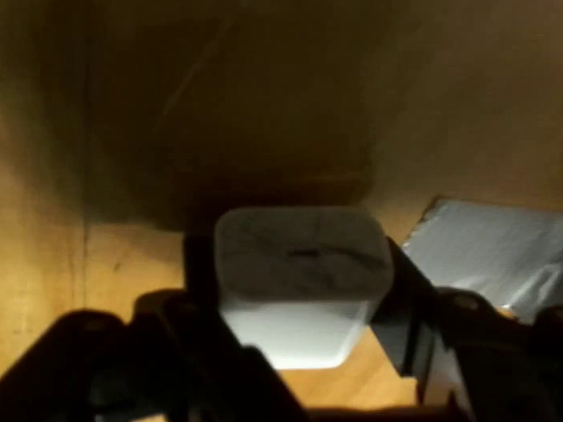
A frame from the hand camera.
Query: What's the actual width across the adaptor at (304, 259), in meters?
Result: Around 0.039 meters, I'd say.
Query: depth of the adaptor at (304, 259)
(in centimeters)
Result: Estimated at 13.6 centimeters.
